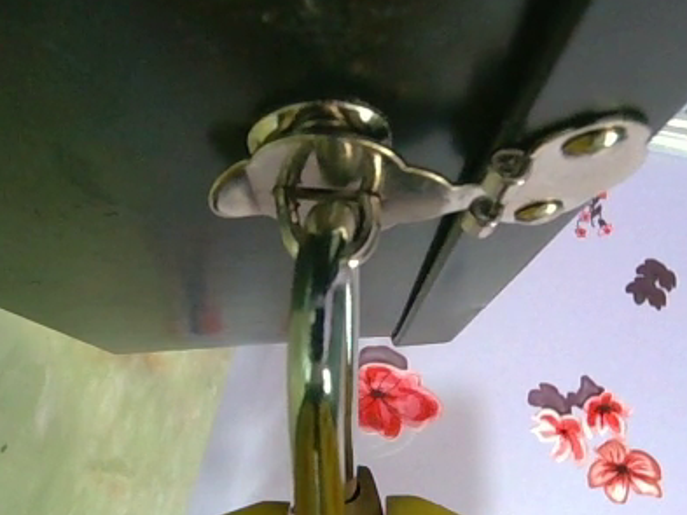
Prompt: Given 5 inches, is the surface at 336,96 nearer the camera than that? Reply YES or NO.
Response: YES

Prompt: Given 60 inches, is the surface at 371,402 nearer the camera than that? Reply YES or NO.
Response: YES

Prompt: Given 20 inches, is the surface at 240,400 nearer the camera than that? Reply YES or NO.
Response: NO

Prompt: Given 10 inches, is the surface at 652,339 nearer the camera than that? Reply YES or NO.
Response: NO

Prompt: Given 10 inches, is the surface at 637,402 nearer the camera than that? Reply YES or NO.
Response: NO

